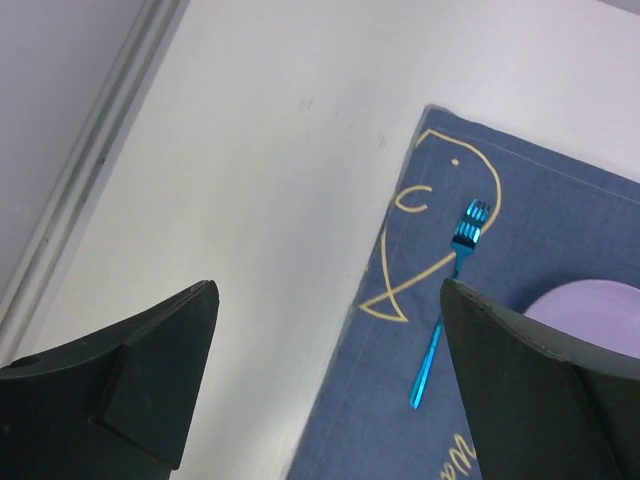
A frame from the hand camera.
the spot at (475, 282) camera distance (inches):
16
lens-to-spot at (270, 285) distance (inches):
15
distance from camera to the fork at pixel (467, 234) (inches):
16
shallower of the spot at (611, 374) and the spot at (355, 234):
spot at (611, 374)
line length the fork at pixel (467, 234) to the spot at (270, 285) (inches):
8
